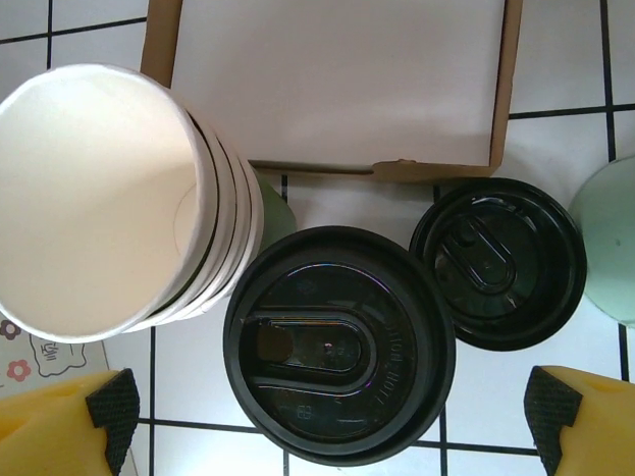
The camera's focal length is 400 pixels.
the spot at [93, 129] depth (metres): 0.157
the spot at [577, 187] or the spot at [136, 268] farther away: spot at [577, 187]
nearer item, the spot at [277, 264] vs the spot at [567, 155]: spot at [277, 264]
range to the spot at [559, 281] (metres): 0.208
